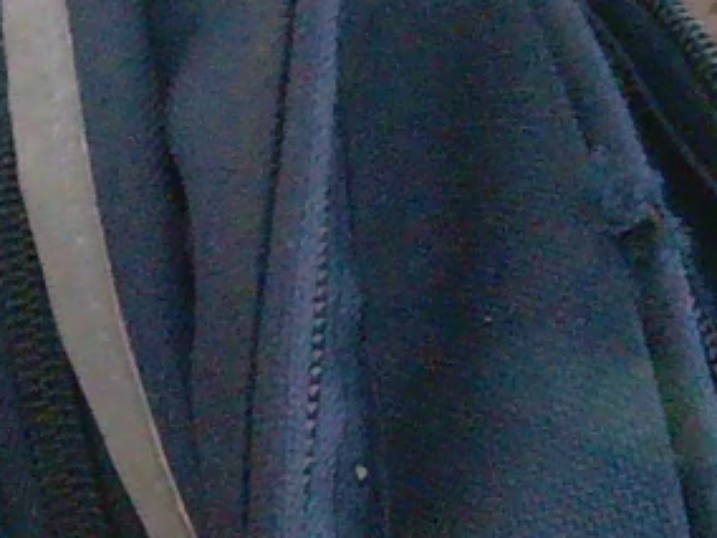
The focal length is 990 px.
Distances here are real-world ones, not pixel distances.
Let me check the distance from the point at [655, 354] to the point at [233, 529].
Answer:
2.1 inches
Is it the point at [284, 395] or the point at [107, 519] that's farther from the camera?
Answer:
the point at [107, 519]
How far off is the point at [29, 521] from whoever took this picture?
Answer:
4.1 inches
